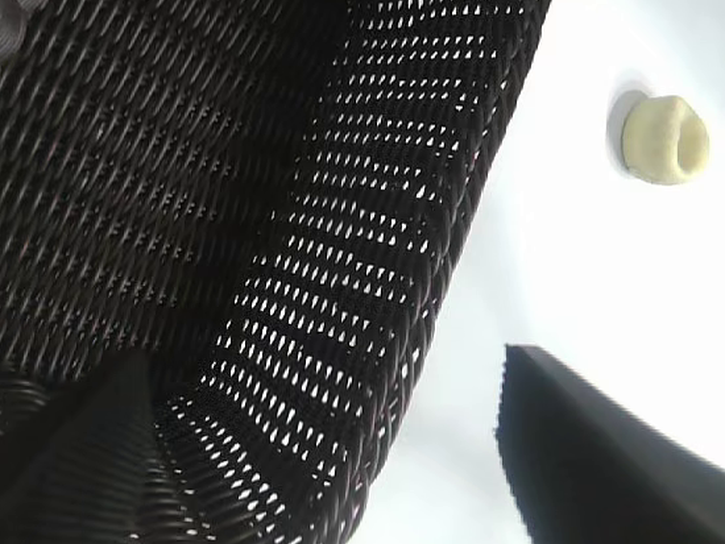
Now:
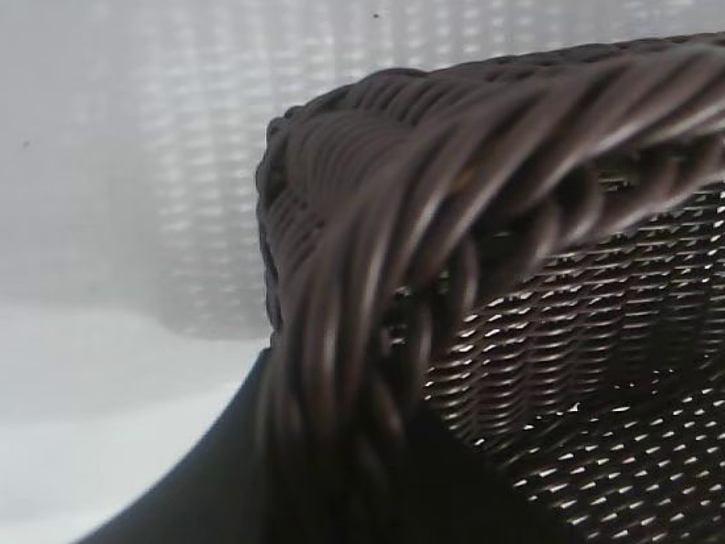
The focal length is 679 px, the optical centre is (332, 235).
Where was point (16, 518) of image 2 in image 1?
out of view
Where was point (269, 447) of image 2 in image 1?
on the gripper
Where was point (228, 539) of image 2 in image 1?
on the gripper
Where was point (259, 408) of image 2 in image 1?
on the gripper
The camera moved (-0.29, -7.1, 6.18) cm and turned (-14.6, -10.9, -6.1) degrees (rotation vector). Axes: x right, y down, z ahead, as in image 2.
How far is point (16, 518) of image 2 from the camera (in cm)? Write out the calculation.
Same point in image 1: out of view, so can't triangulate
Depth by eye ~ 23.7 cm
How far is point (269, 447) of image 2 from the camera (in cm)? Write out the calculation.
Same point in image 1: it moves with the camera, so can't triangulate
Depth by eye ~ 8.4 cm
